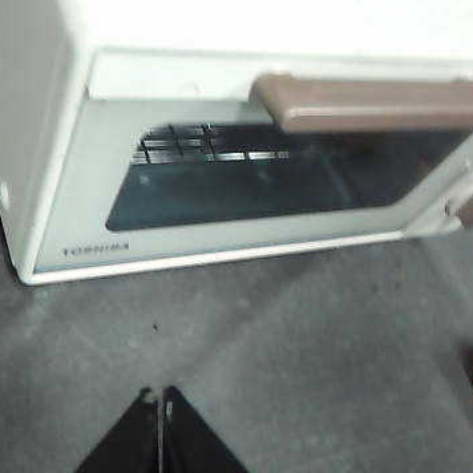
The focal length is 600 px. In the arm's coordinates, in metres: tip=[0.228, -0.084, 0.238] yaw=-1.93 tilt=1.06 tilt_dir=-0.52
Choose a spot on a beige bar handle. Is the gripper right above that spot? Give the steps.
Beige bar handle: pixel (300, 104)
Where the gripper would land: below the picture
Gap right in the picture ≈ 0.066 m
Gap up in the picture ≈ 0.146 m
Picture right, in the arm's axes = (cos(yaw), sin(yaw)) = (cos(-1.93), sin(-1.93)) = (-0.352, -0.936)
Picture up, in the arm's axes = (-sin(yaw), cos(yaw)) = (0.936, -0.352)
Move = gap right × picture right + gap up × picture up = 0.066 × (-0.352, -0.936) + 0.146 × (0.936, -0.352) = (0.113, -0.113) m
Goal = tip + move = (0.228, -0.084) + (0.113, -0.113) = (0.341, -0.197) m
Distance to move = √(0.113² + (-0.113)²) = 0.160 m
Lined up (within 0.02 m)? 0.160 ≥ 0.02, so no
